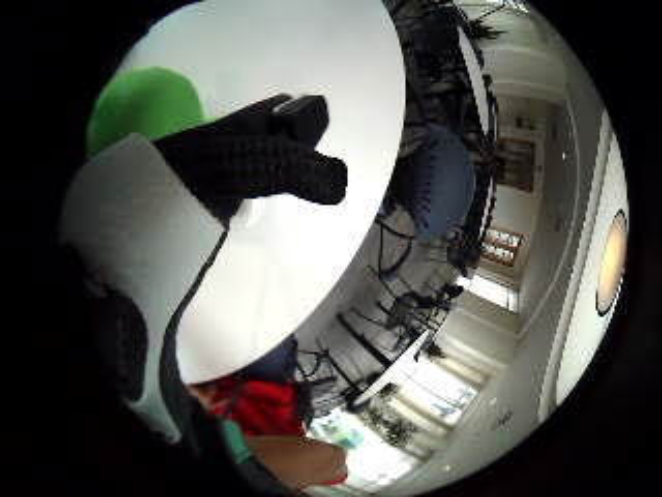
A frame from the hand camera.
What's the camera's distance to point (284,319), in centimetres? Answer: 20.5 cm, roughly.
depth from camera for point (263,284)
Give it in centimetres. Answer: Around 16.9 cm.
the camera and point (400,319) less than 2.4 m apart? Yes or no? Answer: Yes.
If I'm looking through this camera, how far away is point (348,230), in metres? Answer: 0.228 m, roughly.
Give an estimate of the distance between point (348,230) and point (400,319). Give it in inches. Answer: I get 64.9 in.
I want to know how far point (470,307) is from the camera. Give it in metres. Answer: 3.719 m, roughly.
